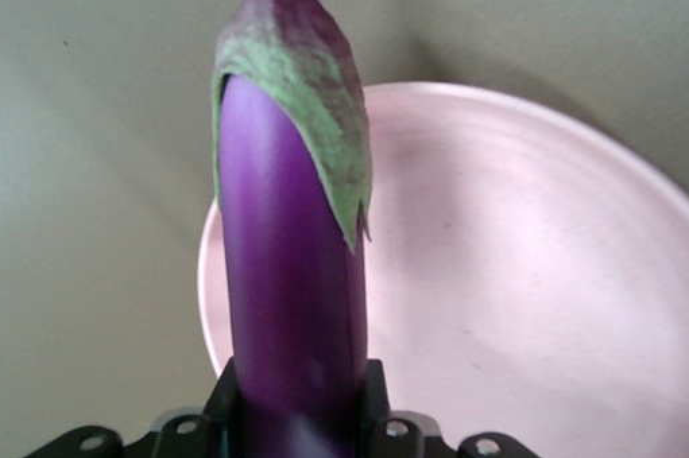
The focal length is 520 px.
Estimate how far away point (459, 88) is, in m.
0.15
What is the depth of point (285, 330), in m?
0.11
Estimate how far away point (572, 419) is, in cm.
17.6
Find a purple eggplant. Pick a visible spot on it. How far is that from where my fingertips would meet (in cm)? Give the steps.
Where the fingertips would meet: pixel (304, 407), depth ≈ 16.4 cm
Purple eggplant: pixel (293, 174), depth ≈ 10.4 cm
Forward = object depth - fingertip depth = 10.4 - 16.4 = -6.0 cm
Right of the fingertips ≈ 0.2 cm
Down from the fingertips ≈ -6.9 cm
Total distance = √(forward² + right² + down²) = √((-6.0)² + 0.2² + (-6.9)²) = 9.1 cm
